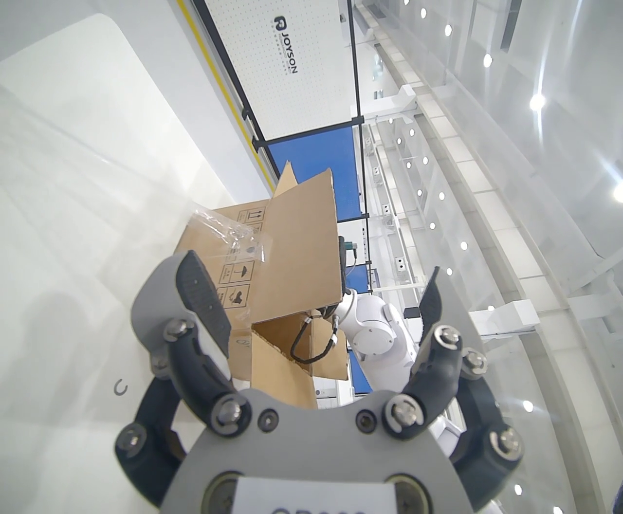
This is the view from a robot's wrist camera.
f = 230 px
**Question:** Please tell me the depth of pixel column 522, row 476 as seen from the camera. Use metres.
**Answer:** 4.325 m

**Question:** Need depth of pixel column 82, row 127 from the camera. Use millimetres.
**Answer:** 256 mm

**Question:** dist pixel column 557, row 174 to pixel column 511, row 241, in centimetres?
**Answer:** 143.8 cm

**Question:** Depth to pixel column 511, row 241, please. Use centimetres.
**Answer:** 456.6 cm

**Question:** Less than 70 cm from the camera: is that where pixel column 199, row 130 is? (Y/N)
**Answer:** N

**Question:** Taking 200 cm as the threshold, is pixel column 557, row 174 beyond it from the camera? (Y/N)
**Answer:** Y

